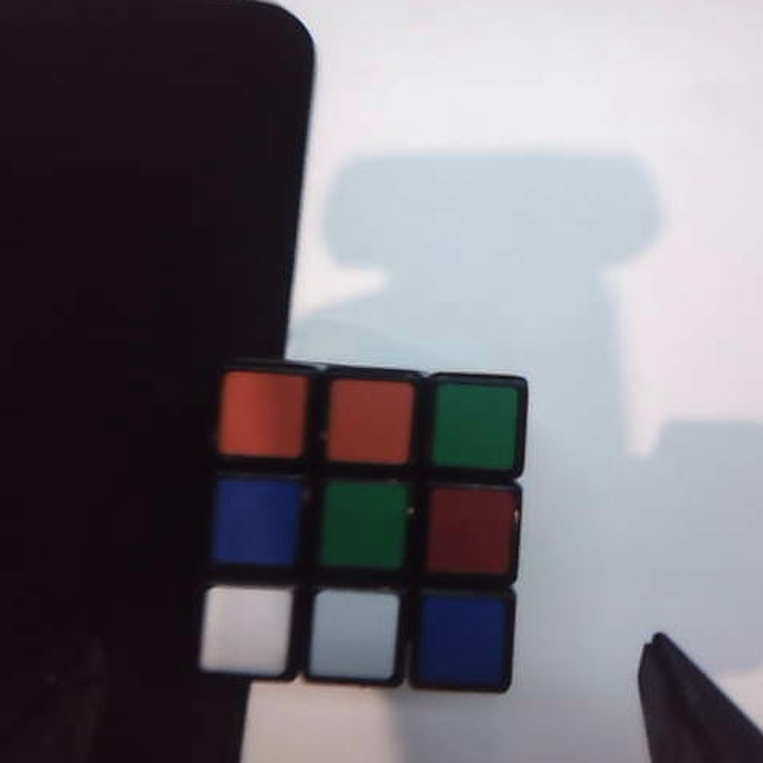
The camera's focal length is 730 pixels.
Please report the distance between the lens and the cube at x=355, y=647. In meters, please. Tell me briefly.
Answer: The distance from the camera to the cube at x=355, y=647 is 0.13 meters.
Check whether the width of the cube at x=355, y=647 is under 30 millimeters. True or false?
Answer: True
